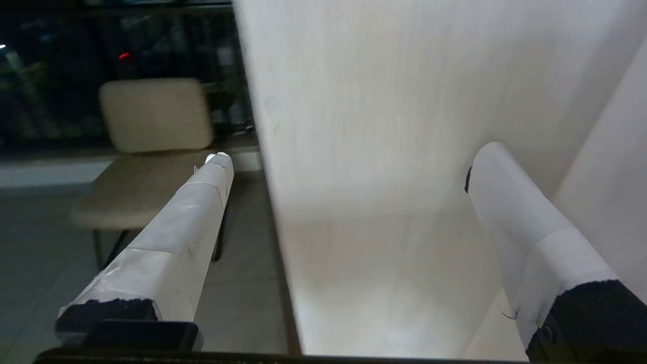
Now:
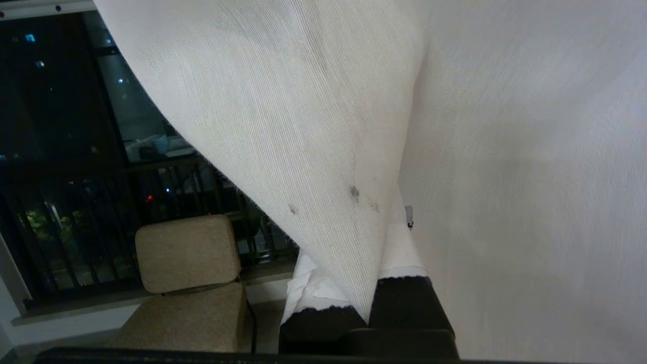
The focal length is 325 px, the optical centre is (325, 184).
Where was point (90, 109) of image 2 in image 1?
out of view
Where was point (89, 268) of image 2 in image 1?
[55, 120]
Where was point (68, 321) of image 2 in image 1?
[41, 170]
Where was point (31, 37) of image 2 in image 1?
out of view
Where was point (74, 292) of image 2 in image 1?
[43, 144]
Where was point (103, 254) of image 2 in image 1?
[68, 108]
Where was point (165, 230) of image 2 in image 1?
[132, 88]
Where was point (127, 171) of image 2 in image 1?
[83, 14]
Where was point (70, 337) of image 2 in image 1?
[45, 185]
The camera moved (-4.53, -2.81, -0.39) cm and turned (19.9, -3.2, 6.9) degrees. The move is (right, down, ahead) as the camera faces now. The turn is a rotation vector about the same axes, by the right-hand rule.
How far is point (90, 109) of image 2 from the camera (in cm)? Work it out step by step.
Same point in image 1: out of view, so can't triangulate
Depth ≈ 183.0 cm
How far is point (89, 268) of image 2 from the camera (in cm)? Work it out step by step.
Same point in image 1: (55, 120)
Lens distortion: small
Corrected for the turn = (55, 120) rotated by (-19.9, 3.2, -6.9) degrees = (83, 265)
Shift in x = 83 − 89 = -6 px, too small to triangulate
Depth ≈ 211.3 cm
